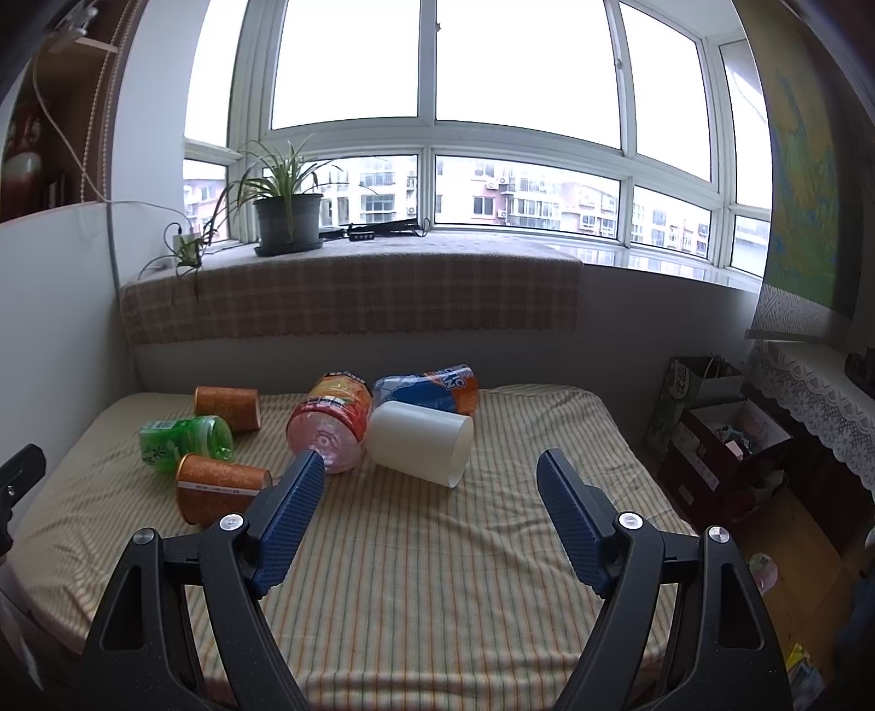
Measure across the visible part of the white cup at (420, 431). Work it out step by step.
True size ~ 6.8 cm
Edge pixels: (410, 475), (426, 408)
Size in pixels = sqrt((426 - 410)**2 + (475 - 408)**2) = 69 px
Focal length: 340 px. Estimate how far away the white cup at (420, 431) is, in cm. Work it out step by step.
Distance = focal length * true size / size in pixels = 340 * 6.8 / 69 = 33.5 cm
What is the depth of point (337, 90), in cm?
94.1
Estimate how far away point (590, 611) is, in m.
0.189
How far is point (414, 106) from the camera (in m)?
1.008
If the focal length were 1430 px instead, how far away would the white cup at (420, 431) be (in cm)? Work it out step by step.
Distance = focal length * true size / size in pixels = 1430 * 6.8 / 69 = 140.9 cm
